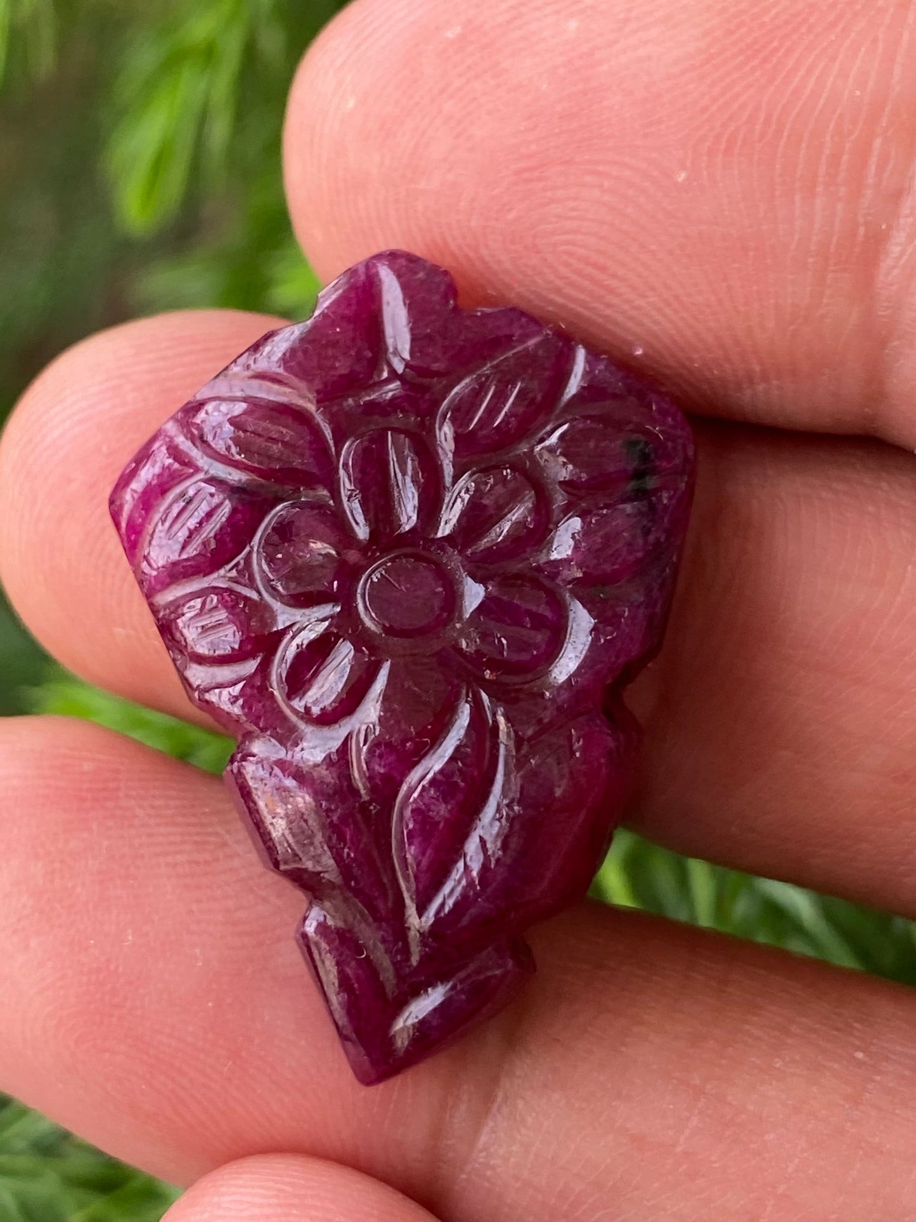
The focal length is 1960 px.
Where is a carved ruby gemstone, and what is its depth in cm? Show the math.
Pixel: (416, 623)
Endpoints: (404, 257), (429, 1051)
Span in the image = √((429 - 404)² + (1051 - 257)²) = 794 px
Physical span ≈ 3.1 cm
Depth = focal length · physical span / span in the image = 1960 · 3.1 / 794 = 7.7 cm
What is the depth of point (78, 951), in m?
0.081
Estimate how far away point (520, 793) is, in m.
0.075
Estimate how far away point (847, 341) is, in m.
0.080
